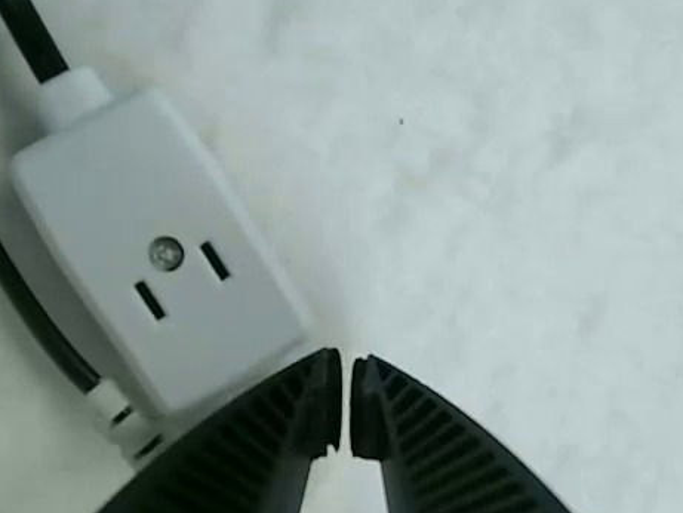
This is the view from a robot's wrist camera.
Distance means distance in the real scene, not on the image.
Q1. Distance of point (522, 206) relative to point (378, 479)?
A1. 6.4cm

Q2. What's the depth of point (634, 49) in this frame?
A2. 14.1cm

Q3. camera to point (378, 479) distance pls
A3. 13.5cm

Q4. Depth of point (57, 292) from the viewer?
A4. 12.9cm

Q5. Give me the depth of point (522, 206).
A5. 13.8cm

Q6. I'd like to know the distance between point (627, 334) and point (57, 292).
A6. 11.6cm

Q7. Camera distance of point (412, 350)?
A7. 13.5cm

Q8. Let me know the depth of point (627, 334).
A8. 14.1cm

